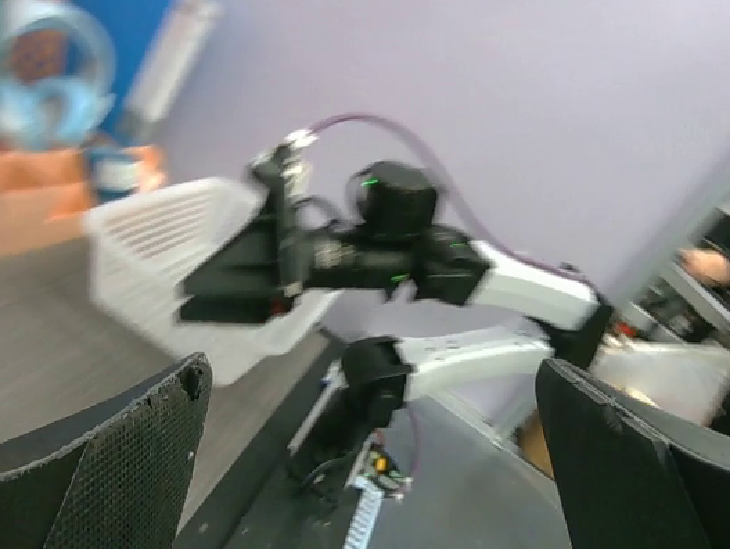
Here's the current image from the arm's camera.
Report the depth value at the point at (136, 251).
70.9 centimeters
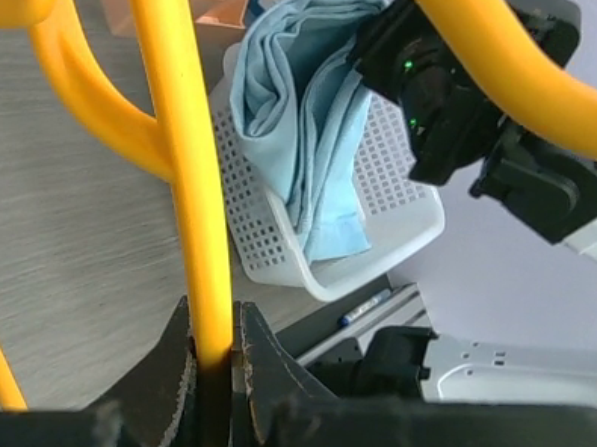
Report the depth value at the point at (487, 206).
84.1 centimeters
